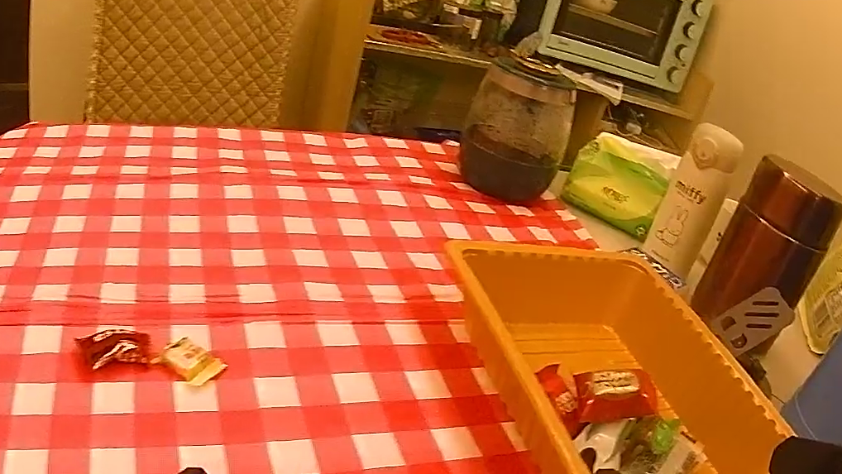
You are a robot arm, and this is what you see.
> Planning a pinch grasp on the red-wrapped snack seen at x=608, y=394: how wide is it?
3.5 cm
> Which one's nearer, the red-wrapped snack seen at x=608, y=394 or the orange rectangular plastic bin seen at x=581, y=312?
the red-wrapped snack
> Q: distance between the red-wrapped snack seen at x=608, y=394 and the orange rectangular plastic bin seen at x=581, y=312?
16.3 cm
